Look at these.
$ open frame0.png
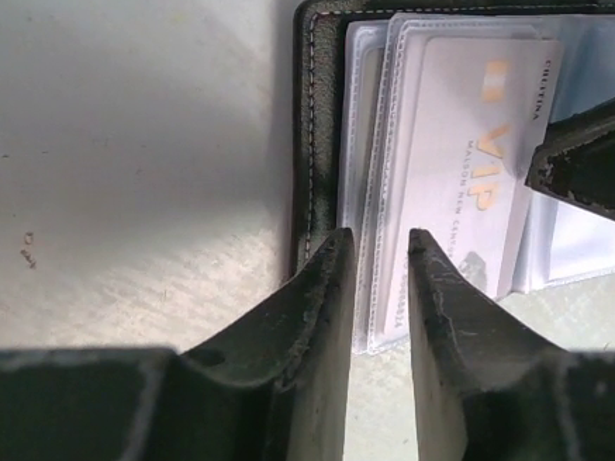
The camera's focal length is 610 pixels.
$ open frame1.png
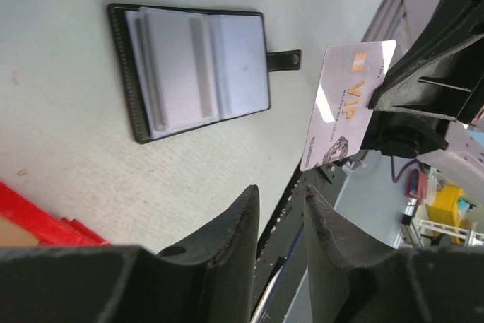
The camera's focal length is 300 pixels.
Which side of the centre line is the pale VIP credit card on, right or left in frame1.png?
right
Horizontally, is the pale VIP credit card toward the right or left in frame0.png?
right
